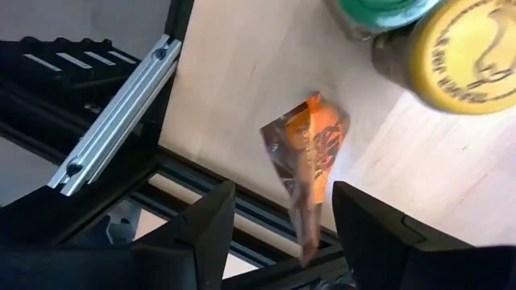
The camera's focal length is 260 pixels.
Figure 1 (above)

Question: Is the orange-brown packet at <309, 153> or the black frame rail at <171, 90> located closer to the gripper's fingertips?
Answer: orange-brown packet

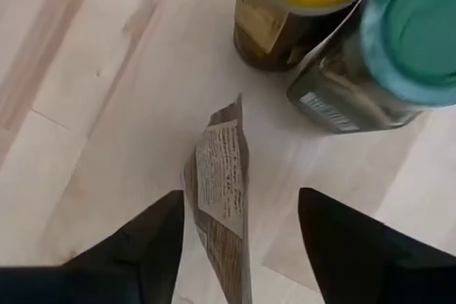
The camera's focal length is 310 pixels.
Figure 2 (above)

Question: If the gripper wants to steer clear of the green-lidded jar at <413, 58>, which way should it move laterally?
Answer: left

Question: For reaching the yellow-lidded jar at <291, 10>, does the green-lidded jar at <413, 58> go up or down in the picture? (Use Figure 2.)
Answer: up

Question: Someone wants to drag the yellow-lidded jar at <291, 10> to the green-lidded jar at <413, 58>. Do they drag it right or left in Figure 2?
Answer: right

